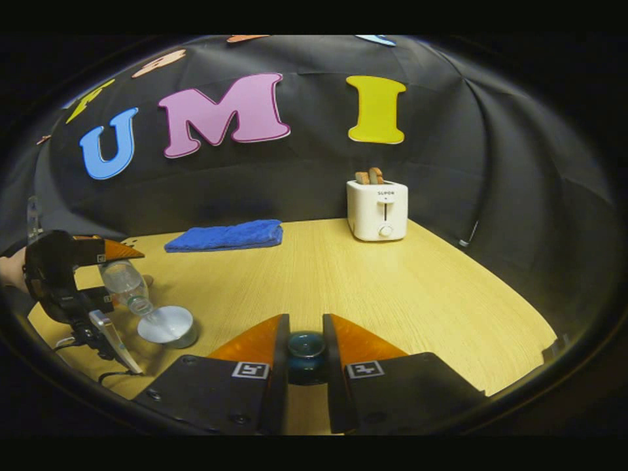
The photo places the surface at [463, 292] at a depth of 10.7 inches.
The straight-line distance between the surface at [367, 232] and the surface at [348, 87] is 18.3 inches.
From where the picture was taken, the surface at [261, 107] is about 17.9 inches away.
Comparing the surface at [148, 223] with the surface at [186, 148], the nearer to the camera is the surface at [186, 148].
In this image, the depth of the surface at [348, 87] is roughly 17.2 inches.
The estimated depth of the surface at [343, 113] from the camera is 19.1 inches.
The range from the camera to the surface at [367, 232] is 19.4 inches.
